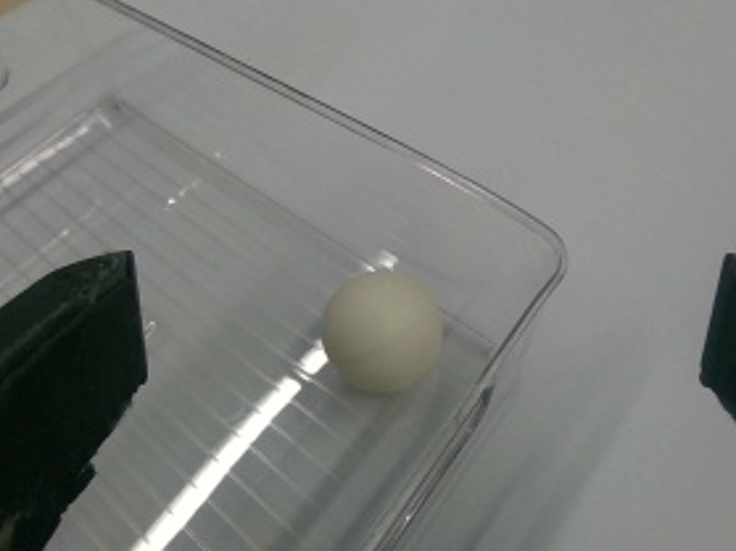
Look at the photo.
What's the distance to the ball seen at (x=386, y=330) from the camera position? Measure in centimetres.
18.0

For a 2cm opening, is the ball seen at (x=386, y=330) narrow enough?
nope

